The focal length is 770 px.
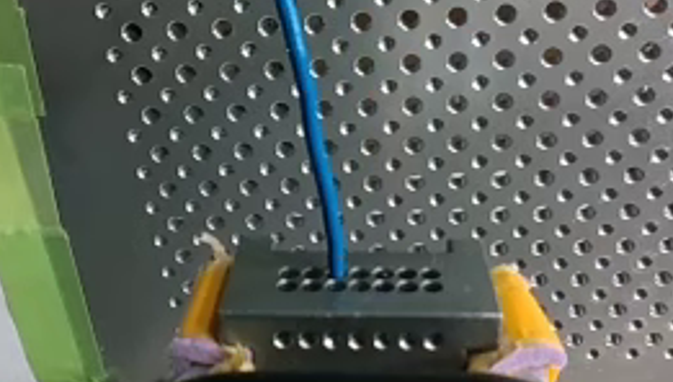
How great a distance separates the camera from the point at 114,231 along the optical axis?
39.6 cm

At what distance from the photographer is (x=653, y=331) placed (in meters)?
0.404

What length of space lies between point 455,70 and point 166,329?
214 millimetres

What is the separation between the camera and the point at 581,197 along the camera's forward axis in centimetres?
36.5

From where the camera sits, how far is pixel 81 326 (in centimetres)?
43.2

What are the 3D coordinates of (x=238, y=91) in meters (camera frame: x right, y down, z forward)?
(-0.044, -0.045, 0.349)

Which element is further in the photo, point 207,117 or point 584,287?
point 584,287

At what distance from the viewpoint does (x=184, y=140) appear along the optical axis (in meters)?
0.365

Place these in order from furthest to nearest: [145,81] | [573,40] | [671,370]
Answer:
[671,370], [145,81], [573,40]

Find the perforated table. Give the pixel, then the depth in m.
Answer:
(638,101), 0.338 m

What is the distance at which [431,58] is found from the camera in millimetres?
333

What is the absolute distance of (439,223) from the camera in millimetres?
379

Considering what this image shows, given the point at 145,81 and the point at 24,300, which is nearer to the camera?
the point at 145,81

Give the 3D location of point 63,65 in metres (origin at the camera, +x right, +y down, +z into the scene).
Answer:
(-0.122, -0.056, 0.349)

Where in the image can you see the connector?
(357, 316)

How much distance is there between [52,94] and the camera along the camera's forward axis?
1.173 ft

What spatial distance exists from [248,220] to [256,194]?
0.052 feet

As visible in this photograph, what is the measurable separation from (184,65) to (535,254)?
0.191 m

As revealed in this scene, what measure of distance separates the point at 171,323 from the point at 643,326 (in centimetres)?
25.0
